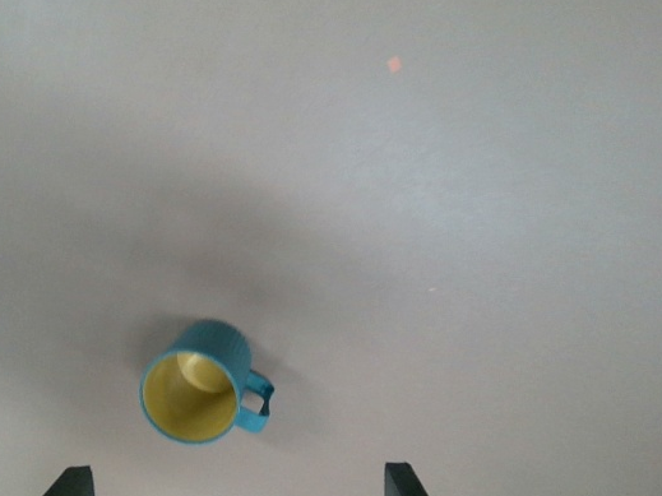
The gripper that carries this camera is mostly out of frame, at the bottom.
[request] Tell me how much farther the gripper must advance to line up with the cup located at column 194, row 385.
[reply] Approximately 12.4 in.
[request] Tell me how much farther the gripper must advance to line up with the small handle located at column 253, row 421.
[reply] Approximately 9.1 in.
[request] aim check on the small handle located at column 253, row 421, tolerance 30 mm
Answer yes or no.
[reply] No.
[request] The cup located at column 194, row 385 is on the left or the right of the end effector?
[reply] Left.
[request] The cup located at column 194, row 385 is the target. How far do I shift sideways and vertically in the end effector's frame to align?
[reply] 2.5 in left / 2.7 in down.
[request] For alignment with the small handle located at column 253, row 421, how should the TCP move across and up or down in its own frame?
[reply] 0.1 in left / 2.9 in down.
